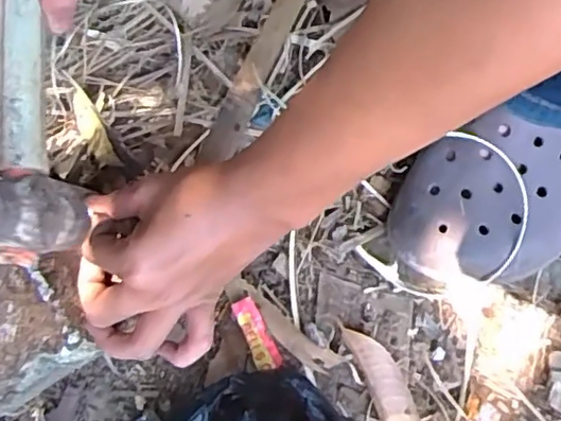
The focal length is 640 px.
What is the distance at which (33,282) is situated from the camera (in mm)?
408

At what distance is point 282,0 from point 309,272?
7.73 inches

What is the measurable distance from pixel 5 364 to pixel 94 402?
8.6cm

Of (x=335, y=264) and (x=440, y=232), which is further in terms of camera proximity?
(x=335, y=264)

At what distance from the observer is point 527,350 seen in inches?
17.72

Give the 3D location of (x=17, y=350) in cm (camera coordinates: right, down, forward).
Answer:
(-16.4, 8.7, 39.6)

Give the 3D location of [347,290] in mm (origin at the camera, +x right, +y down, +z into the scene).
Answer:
(47, 56, 463)

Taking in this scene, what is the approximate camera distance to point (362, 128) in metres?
0.297

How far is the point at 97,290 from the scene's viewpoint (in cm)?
39.0

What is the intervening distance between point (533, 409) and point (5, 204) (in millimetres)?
360

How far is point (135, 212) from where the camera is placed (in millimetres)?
382

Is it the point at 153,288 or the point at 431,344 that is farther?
the point at 431,344

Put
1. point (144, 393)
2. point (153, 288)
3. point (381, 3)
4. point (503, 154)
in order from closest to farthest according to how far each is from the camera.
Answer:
point (381, 3) → point (153, 288) → point (503, 154) → point (144, 393)

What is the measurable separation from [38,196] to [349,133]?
14.5cm

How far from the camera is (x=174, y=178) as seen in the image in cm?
36.8

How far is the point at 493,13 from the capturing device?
23.8cm

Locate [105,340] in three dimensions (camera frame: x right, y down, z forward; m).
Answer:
(-0.105, 0.078, 0.384)

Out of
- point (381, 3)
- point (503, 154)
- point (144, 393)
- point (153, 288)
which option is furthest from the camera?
point (144, 393)

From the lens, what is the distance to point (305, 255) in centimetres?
47.1

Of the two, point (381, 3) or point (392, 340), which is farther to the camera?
point (392, 340)

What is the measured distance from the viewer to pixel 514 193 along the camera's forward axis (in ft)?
1.389

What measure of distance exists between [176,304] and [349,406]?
0.150 metres

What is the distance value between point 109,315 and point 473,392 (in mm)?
245
